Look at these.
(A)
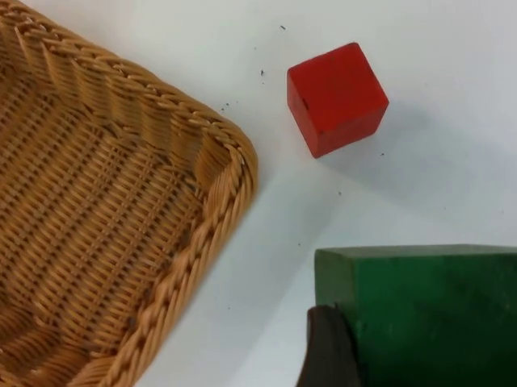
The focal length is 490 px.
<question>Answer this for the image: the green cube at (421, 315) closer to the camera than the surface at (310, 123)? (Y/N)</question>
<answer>Y</answer>
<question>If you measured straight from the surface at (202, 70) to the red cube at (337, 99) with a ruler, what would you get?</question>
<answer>11.9 centimeters</answer>
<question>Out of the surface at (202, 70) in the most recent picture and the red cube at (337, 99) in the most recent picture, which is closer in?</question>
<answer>The red cube at (337, 99) in the most recent picture</answer>
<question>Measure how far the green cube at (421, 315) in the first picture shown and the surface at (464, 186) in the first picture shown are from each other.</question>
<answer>26.6 centimeters</answer>
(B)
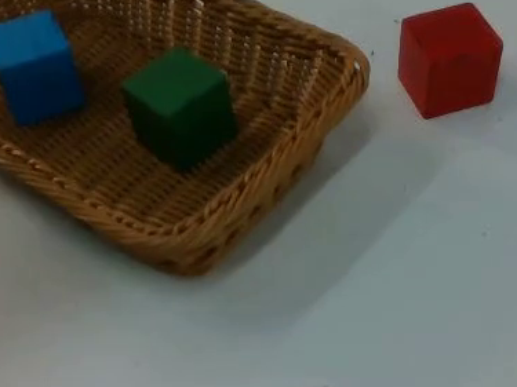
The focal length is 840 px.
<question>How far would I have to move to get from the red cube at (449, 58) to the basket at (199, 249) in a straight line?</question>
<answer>20.2 centimeters</answer>
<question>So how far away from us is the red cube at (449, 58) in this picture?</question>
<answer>52.9 centimeters</answer>
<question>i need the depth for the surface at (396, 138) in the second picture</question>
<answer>55.4 centimeters</answer>
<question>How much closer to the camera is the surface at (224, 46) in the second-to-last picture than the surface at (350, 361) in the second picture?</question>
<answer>6.5 centimeters</answer>
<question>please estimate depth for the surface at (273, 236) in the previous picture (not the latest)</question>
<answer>33.9 centimeters</answer>
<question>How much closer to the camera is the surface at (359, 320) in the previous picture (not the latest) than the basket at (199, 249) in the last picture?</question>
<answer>35.9 centimeters</answer>
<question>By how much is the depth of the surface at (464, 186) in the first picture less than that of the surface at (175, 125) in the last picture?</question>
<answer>16.1 centimeters</answer>
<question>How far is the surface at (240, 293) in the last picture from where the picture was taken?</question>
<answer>47.7 centimeters</answer>
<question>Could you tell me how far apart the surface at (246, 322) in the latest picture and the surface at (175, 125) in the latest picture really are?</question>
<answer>12.6 centimeters</answer>
